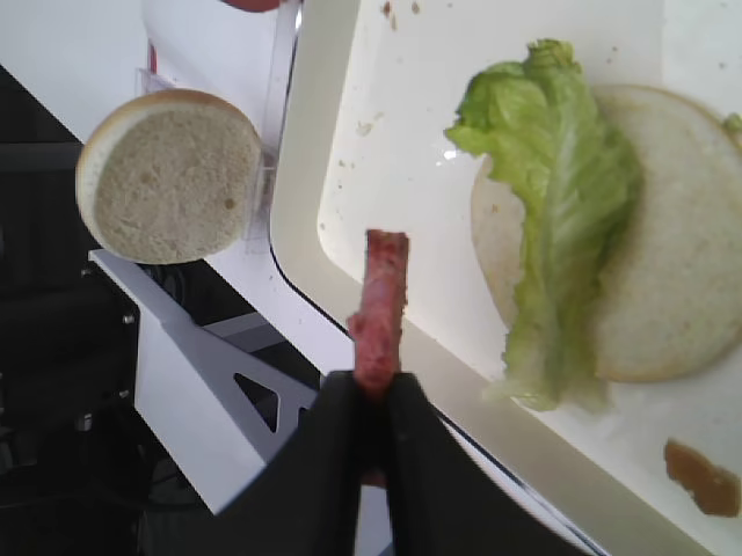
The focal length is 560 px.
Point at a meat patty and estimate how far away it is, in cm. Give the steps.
Pixel: (380, 302)
Opposite edges: (368, 397), (383, 231)
Size in pixels = sqrt((383 - 368)^2 + (397 - 231)^2) = 167 px
True size ≈ 3.7 cm
Distance = focal length * true size / size in pixels = 560 * 3.7 / 167 = 12.4 cm
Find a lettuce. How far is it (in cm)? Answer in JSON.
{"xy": [561, 197], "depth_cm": 15.4}
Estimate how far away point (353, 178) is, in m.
0.27
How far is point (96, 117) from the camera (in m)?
0.46
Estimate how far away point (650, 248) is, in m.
0.17
